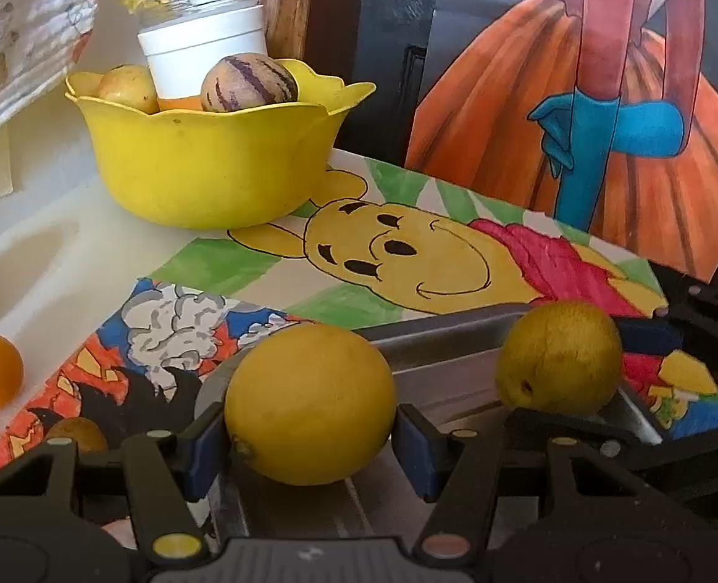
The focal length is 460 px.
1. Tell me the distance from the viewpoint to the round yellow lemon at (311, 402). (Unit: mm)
124 mm or so.
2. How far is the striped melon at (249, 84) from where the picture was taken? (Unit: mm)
213 mm, roughly.
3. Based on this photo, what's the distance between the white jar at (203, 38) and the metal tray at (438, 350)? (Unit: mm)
Around 216 mm.
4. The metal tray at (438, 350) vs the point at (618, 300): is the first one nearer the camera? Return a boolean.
true
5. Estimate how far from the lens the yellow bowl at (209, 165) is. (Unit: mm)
About 242 mm.
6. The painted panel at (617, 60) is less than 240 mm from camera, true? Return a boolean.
false
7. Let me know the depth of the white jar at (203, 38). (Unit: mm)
The depth is 223 mm.
